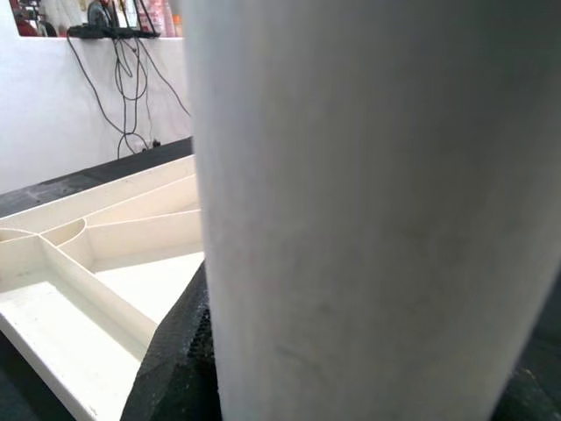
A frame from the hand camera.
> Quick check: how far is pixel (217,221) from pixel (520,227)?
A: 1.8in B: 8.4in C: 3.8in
A
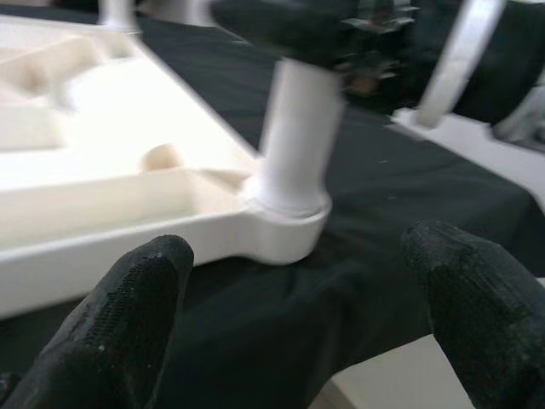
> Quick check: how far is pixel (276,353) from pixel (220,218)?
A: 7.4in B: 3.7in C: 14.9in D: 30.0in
B
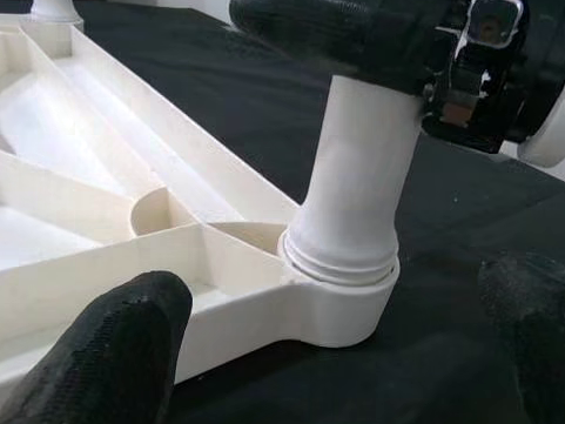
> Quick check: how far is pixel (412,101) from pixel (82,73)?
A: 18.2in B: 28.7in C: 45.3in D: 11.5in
A
